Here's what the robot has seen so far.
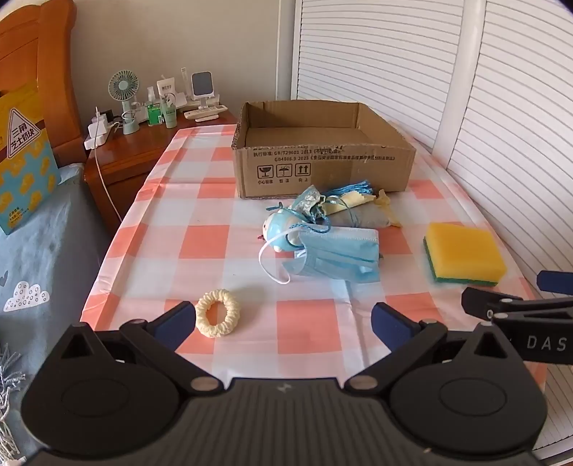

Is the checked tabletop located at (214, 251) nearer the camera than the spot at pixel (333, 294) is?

No

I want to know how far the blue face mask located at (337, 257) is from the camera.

About 23.1 centimeters

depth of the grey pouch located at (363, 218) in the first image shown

About 28.4 centimeters

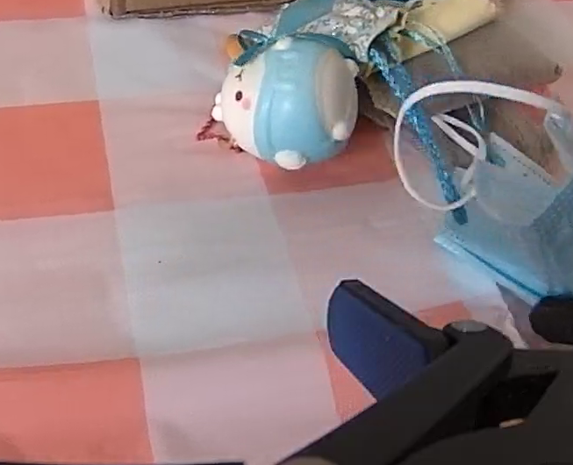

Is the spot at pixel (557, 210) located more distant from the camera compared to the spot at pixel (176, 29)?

No

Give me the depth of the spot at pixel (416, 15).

About 24.1 centimeters

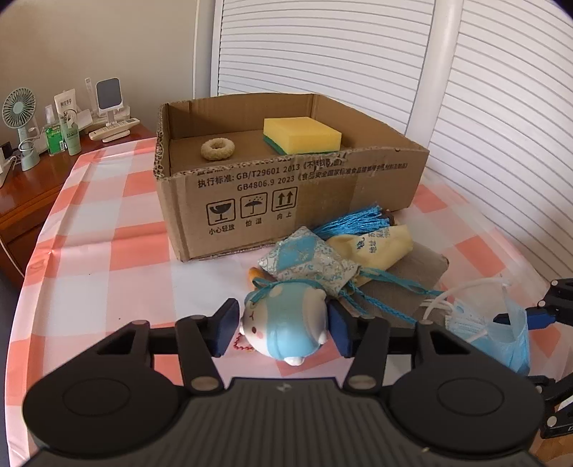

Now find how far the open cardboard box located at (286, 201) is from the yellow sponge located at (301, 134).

About 12.9 centimeters

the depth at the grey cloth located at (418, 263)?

About 16.9 centimeters

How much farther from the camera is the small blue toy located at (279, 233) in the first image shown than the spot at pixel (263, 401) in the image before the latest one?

7.8 centimeters

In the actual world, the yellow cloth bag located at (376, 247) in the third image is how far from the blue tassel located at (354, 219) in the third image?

About 5.3 centimeters

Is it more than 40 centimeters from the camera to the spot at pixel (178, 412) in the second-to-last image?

No

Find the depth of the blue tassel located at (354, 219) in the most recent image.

About 21.7 centimeters

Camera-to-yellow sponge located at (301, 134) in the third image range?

About 28.8 centimeters

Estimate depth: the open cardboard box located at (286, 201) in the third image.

About 19.9 centimeters

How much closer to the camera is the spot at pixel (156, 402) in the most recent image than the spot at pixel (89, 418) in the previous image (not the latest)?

12.5 centimeters

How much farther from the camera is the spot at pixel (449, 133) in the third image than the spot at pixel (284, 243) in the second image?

15.4 centimeters

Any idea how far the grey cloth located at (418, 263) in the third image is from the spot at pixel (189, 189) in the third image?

About 16.0 centimeters

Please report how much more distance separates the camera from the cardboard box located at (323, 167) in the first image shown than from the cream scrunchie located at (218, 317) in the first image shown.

About 10.9 centimeters

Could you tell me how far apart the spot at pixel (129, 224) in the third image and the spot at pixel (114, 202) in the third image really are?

About 5.2 centimeters

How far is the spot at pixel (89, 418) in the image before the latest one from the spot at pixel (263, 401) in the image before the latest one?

About 5.0 centimeters

